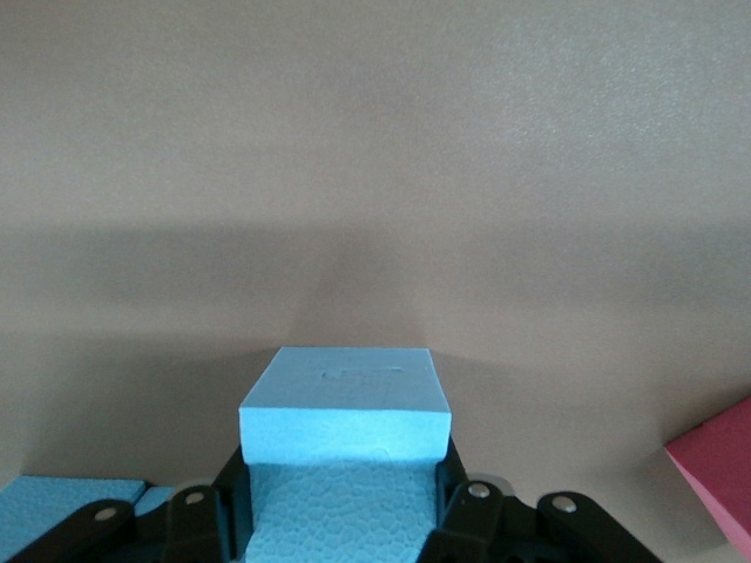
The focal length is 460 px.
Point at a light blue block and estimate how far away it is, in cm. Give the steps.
Location: (322, 405)
Edges: (241, 405), (447, 405)
Size in the image = 447 − 241 = 206 px
Real size ≈ 5.7 cm
Distance = focal length × real size ÷ size in the image = 460 × 5.7 ÷ 206 = 12.7 cm
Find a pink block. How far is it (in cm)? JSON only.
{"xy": [710, 454], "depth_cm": 17.2}
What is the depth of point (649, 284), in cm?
17.1
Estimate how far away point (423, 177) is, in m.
0.165
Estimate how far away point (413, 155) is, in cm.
16.4
